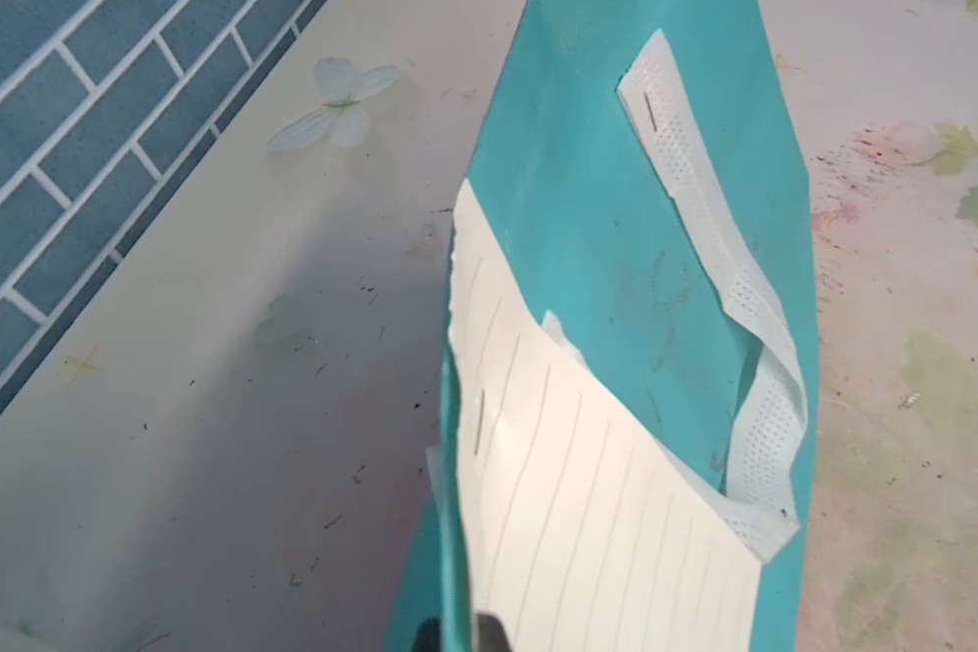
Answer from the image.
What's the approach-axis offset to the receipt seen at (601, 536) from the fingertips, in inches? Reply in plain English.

Projected onto the approach axis, the distance from the fingertips to the receipt seen at (601, 536) comes to 1.2 inches.

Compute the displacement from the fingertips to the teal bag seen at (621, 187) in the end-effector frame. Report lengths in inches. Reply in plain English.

The displacement from the fingertips to the teal bag seen at (621, 187) in the end-effector frame is 1.7 inches right, 0.9 inches up and 3.9 inches forward.

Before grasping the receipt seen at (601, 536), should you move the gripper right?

yes

